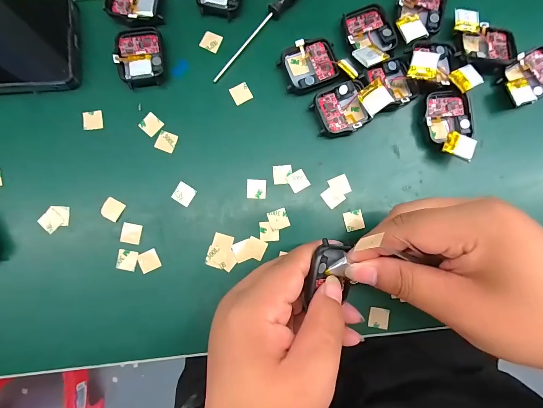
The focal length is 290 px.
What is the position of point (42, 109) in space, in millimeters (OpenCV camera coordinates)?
(-189, -78, 237)

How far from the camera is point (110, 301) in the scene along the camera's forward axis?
225mm

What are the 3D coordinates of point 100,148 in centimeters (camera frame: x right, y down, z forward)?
(-14.0, -4.6, 23.4)

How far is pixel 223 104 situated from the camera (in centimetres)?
23.8

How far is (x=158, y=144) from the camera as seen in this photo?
23.2cm

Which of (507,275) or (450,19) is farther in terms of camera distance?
(450,19)

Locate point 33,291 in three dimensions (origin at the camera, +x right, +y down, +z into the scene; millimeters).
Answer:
(-191, 70, 231)

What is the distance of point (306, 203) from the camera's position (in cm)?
23.1

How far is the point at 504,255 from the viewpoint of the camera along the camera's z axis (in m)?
0.139

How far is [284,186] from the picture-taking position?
232 millimetres

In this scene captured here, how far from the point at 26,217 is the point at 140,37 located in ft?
0.554

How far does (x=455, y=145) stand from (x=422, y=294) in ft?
0.408

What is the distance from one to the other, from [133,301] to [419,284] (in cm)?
20.4

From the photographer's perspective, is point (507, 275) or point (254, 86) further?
point (254, 86)

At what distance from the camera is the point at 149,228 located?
228mm

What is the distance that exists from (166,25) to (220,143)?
109mm

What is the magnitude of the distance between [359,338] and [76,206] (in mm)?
236

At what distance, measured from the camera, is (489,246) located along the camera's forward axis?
0.142 m

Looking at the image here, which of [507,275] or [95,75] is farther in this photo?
[95,75]

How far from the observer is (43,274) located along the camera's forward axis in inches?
9.09

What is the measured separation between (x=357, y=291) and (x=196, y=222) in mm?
139
